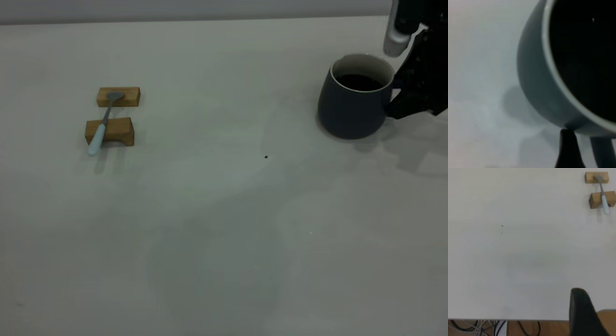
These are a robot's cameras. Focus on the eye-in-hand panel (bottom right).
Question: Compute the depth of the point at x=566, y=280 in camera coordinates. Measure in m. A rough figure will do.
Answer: Somewhere near 0.49 m.

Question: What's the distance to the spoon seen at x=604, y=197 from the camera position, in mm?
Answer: Roughly 550 mm.

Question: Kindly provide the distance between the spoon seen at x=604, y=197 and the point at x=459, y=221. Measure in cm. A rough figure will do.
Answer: roughly 38 cm

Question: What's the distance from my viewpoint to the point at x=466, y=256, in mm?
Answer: The depth is 521 mm.

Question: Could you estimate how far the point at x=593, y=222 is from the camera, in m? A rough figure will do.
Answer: Close to 0.56 m.

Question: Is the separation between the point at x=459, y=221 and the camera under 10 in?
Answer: No

